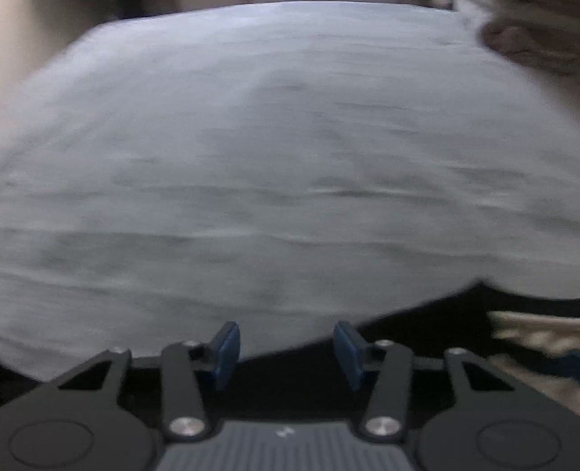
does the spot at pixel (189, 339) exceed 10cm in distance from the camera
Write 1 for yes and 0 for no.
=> 1
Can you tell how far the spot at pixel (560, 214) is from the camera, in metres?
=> 0.262m.
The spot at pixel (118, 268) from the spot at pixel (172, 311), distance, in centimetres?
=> 7.1cm.
